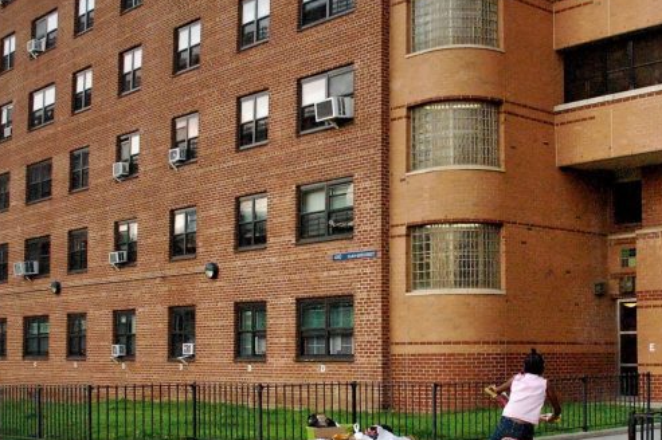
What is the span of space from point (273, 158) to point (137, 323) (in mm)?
8442

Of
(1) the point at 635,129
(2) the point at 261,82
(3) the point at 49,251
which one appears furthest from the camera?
(3) the point at 49,251

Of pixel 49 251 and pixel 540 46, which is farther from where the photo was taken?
pixel 49 251

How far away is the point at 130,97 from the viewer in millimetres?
34362

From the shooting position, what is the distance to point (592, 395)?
24143 mm

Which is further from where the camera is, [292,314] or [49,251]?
[49,251]

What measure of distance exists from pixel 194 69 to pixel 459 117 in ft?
35.6

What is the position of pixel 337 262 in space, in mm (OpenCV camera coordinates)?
(199, 1135, 25664)

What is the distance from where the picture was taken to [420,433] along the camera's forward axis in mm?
16555

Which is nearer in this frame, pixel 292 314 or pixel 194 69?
pixel 292 314

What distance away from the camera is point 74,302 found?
36300mm

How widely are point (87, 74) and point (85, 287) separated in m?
8.02

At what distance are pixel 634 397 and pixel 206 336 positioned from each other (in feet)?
42.6

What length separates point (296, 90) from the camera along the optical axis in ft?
91.0

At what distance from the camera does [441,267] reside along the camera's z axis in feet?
78.4

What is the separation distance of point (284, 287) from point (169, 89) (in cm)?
912

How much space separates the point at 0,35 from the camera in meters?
43.3

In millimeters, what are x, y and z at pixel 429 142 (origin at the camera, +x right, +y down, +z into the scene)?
(2518, -1965, 24527)

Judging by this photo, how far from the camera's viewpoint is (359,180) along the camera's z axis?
25.4 m

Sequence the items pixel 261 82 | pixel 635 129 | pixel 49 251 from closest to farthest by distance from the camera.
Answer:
1. pixel 635 129
2. pixel 261 82
3. pixel 49 251

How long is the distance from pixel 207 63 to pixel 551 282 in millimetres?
13178

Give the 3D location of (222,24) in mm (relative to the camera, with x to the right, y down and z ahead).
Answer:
(-3305, -6029, 30776)

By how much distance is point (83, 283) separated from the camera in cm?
3579
